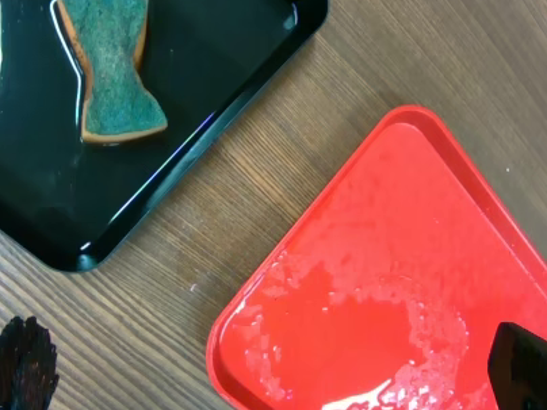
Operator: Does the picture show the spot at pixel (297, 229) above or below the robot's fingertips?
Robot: Above
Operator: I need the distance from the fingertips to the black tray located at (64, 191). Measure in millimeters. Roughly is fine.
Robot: Roughly 242 millimetres
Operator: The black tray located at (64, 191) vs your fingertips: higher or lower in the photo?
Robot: Higher
